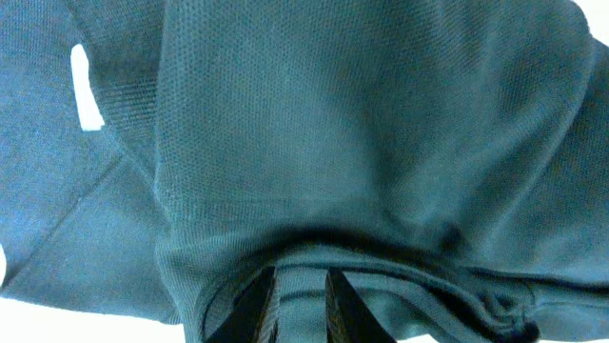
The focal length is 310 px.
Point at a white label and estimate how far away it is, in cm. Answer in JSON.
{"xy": [91, 120], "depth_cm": 10.0}
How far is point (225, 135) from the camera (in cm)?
9.4
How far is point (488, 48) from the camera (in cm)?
10.0
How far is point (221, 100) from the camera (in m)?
0.089
